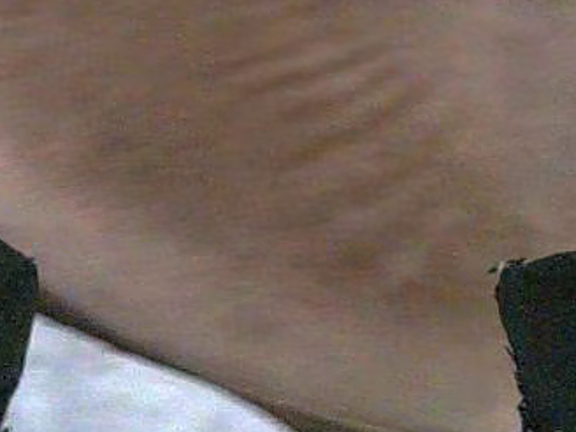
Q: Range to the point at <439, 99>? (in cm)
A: 40.6cm
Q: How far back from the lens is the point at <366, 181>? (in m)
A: 0.356m
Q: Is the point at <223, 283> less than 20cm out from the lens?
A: no
